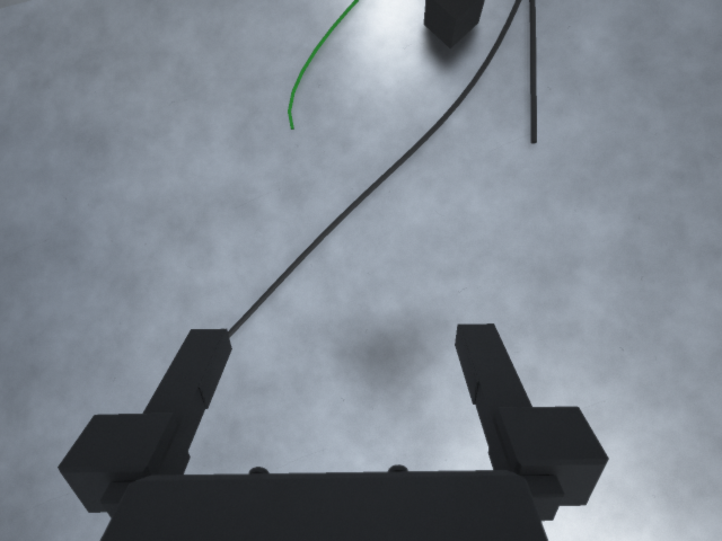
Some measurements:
Q1. distance from camera to the cube at (451,18) (centimeters)? Answer in a sentence.
A1. Its depth is about 38.0 centimeters.

Q2. What's the as-the-crow-flies distance from the spot at pixel (551,293) to the cube at (451,18) (centimeters)? Answer in a sentence.
A2. I'd say 28.3 centimeters.

Q3. How much extra depth does the spot at pixel (109,269) have over the spot at pixel (669,513) (centimeters)? Answer in a sentence.
A3. The spot at pixel (109,269) sits 7.6 centimeters further back.

Q4. Estimate the distance from the camera to the spot at pixel (316,23). (in centimeters) Answer in a sentence.
A4. The camera is 43.5 centimeters from the spot at pixel (316,23).

Q5. How far is the spot at pixel (302,49) from where the picture was taken (centimeters)? Tell me briefly.
A5. Somewhere near 43.3 centimeters.

